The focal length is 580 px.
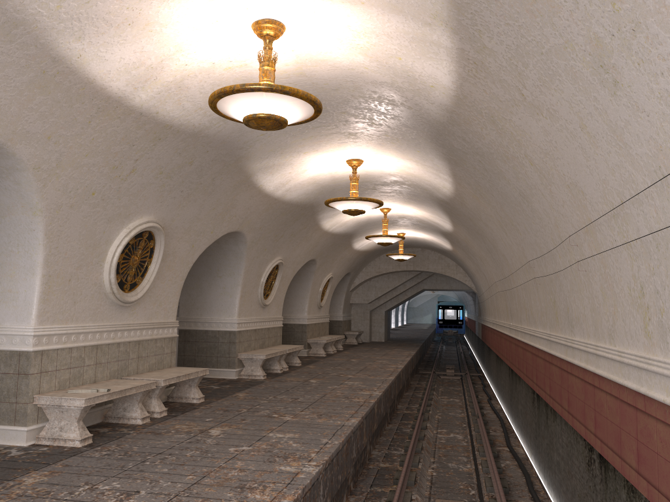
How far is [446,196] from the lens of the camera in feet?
35.4

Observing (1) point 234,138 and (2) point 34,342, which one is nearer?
(2) point 34,342

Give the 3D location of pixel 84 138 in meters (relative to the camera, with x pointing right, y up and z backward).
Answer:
(-2.50, 1.12, -5.78)

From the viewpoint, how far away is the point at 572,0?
285 cm

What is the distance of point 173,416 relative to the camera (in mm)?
7789

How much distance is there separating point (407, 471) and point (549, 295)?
3478 mm

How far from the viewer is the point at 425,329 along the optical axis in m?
42.8

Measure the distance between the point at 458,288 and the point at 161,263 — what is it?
62.7 ft

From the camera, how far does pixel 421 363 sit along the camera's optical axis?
27.0m

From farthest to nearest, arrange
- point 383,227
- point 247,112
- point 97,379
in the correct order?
point 383,227
point 97,379
point 247,112

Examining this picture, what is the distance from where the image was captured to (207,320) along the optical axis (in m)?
12.1

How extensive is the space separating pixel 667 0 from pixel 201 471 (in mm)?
4873

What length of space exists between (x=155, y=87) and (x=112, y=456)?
145 inches

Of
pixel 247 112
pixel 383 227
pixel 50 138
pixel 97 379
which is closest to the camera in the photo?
pixel 247 112

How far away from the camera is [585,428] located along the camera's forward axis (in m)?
5.49

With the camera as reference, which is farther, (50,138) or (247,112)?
(50,138)

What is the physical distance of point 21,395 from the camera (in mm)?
6088

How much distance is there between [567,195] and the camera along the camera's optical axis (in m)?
4.83

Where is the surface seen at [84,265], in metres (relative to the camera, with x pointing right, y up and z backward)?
(-2.95, -0.17, -6.84)

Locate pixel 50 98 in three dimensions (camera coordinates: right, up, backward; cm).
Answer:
(-249, 134, -508)

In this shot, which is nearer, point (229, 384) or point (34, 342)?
point (34, 342)

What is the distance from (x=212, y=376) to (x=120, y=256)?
5.19 meters

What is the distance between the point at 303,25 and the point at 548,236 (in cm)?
332
